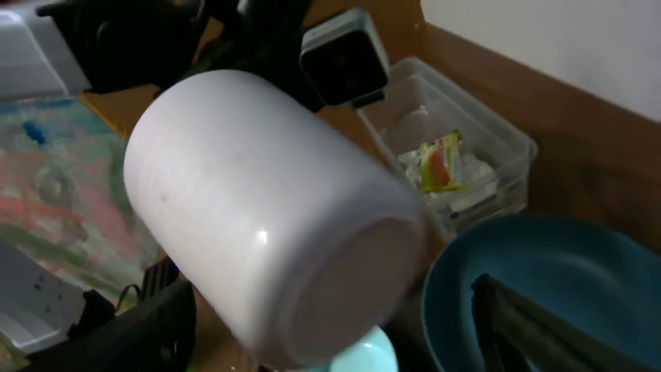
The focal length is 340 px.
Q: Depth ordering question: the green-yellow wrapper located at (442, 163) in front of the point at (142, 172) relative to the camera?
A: no
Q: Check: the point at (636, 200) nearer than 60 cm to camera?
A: yes
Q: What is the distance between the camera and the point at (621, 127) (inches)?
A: approx. 16.5 in
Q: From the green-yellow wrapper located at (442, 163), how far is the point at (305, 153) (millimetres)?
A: approx. 380 mm
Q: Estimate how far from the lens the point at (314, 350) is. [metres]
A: approx. 0.093 m
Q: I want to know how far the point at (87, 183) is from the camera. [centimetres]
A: approx. 90.4 cm
